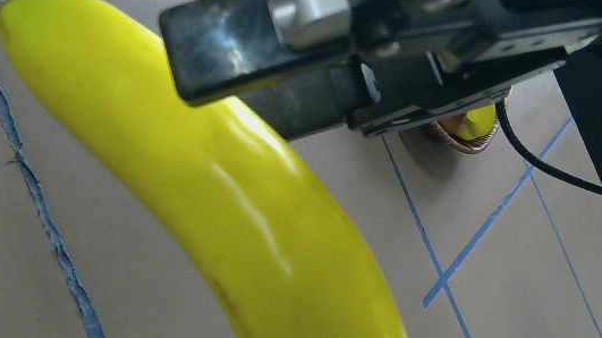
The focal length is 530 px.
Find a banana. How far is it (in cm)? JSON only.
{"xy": [291, 273], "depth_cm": 12.9}
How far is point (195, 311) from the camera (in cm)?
38.2
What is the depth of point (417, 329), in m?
0.562
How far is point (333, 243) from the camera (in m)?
0.134
